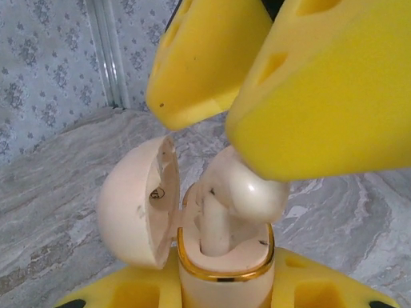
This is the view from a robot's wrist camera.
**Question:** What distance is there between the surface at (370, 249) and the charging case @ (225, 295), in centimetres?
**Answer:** about 37.7 centimetres

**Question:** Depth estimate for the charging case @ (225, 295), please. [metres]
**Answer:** about 0.064 metres

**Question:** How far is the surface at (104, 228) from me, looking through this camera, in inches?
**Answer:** about 2.7 inches

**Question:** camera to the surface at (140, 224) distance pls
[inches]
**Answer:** about 2.6 inches

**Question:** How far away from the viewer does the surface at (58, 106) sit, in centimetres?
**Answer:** about 69.0 centimetres

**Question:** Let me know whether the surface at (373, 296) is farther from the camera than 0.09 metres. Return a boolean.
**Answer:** false

